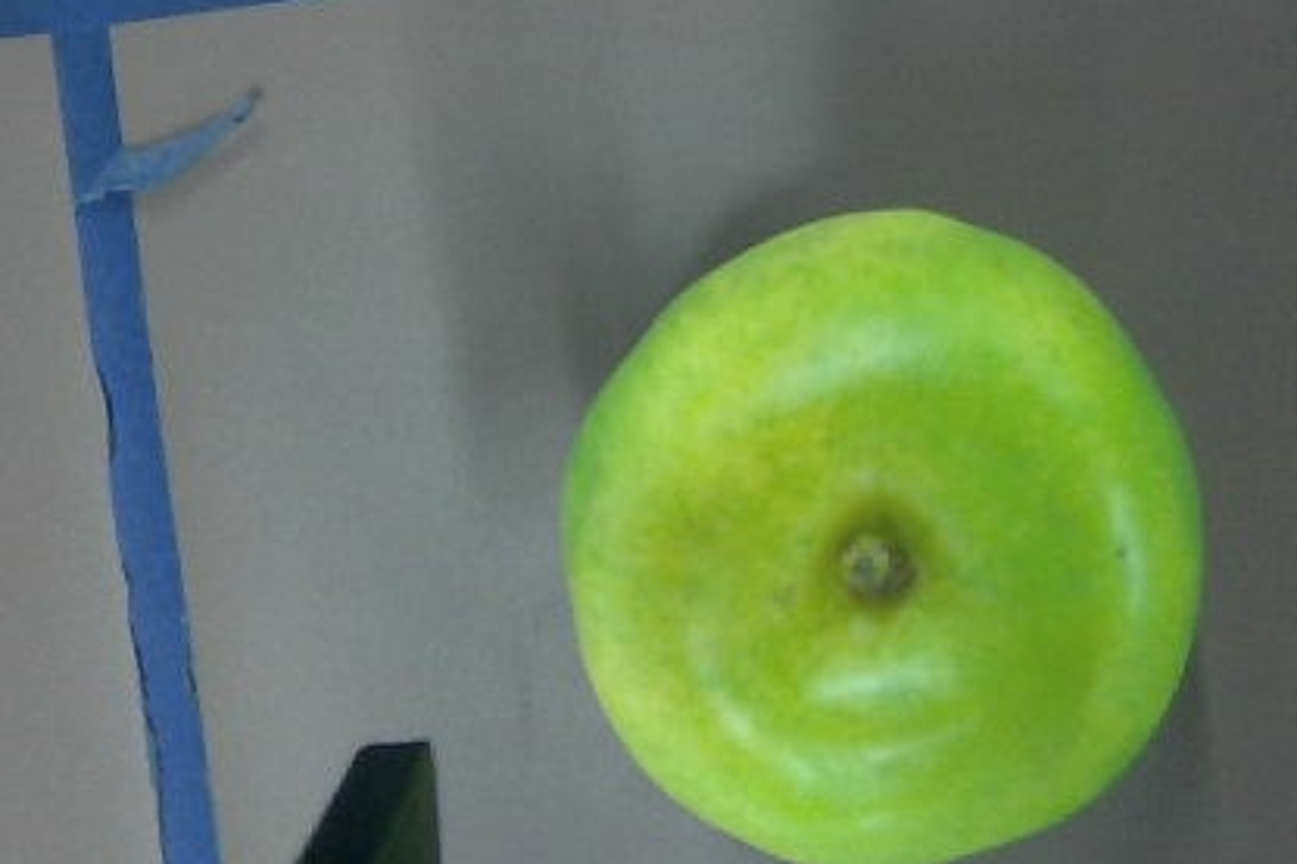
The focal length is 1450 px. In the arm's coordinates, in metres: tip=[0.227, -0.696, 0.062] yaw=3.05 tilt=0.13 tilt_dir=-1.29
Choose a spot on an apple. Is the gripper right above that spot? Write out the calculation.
Apple: at (883, 541)
Where the gripper would land: (867, 736)
Error right in the image ≈ 0.002 m
Error up in the image ≈ 0.023 m
Image right, in the arm's axes = (cos(yaw), sin(yaw)) = (cos(3.05), sin(3.05)) = (-0.996, 0.091)
Image up, in the arm's axes = (-sin(yaw), cos(yaw)) = (-0.091, -0.996)
Move = error right × image right + error up × image up = 0.002 × (-0.996, 0.091) + 0.023 × (-0.091, -0.996) = (-0.004, -0.023) m
Target = tip + move = (0.227, -0.696) + (-0.004, -0.023) = (0.223, -0.719) m
Distance to move = √((-0.004)² + (-0.023)²) = 0.023 m
Lined up (within 0.02 m)? 0.023 ≥ 0.02, so no
